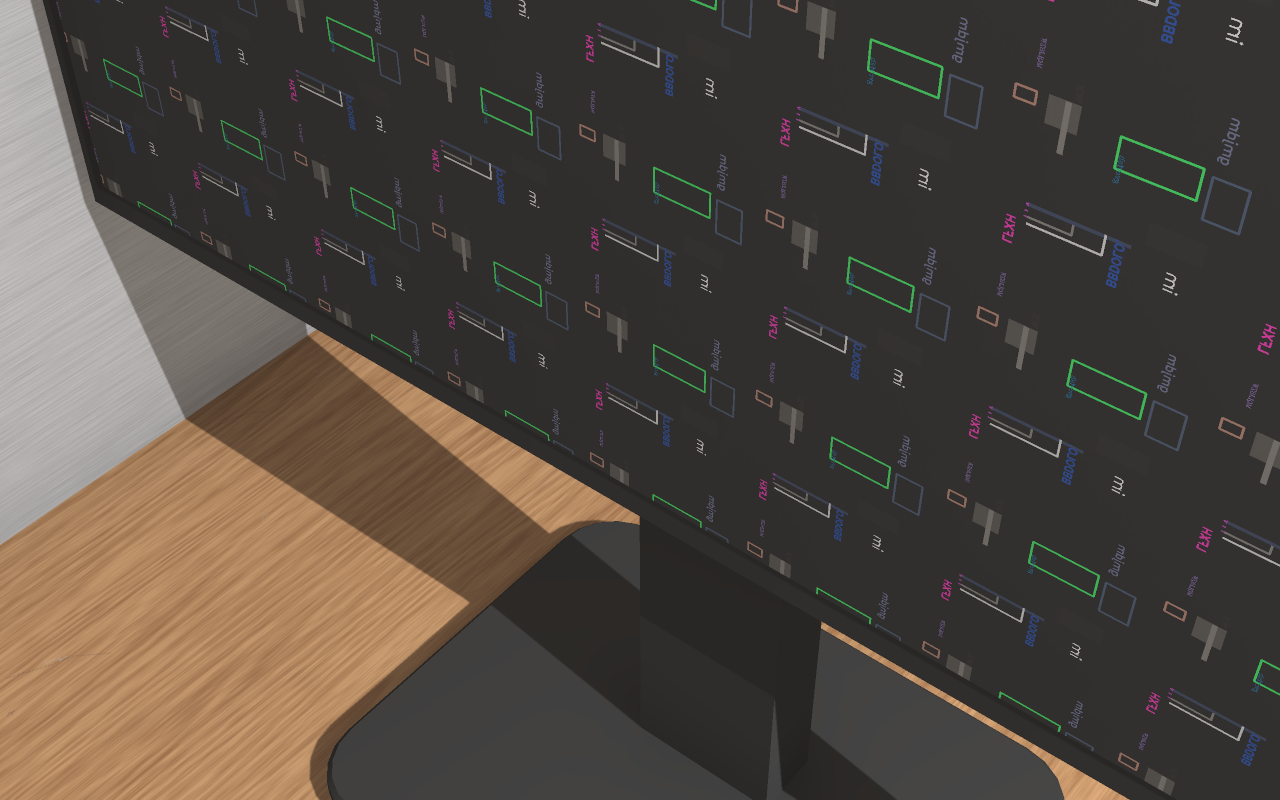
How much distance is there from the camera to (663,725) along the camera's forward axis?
0.619m

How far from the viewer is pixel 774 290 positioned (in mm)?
442

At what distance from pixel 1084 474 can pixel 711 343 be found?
10.9cm

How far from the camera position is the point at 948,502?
0.444 metres

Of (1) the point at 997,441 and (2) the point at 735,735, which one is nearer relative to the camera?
(1) the point at 997,441

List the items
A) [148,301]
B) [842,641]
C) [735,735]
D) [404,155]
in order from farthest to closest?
[148,301], [842,641], [735,735], [404,155]

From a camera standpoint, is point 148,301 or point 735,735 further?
point 148,301

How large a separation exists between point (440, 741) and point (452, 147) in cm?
23.3

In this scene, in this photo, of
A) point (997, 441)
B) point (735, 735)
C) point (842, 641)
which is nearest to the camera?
point (997, 441)

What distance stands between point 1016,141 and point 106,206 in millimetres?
399

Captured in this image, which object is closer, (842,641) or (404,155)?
(404,155)

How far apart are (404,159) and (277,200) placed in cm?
7.7

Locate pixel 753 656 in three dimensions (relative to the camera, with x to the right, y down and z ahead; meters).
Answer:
(0.036, 0.081, 0.558)

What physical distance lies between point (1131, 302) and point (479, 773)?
328 millimetres

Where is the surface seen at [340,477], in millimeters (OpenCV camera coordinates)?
(-125, 32, 737)

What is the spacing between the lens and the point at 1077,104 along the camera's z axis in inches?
13.92

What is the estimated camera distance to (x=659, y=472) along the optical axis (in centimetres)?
51.8

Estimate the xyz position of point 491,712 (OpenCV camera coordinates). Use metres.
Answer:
(-0.054, 0.113, 0.635)

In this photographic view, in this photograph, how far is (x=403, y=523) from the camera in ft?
2.355

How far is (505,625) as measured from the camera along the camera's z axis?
66.5 centimetres

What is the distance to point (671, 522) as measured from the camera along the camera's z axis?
0.529 metres

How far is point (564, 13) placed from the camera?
1.431 ft

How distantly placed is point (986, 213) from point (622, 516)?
35.7 cm
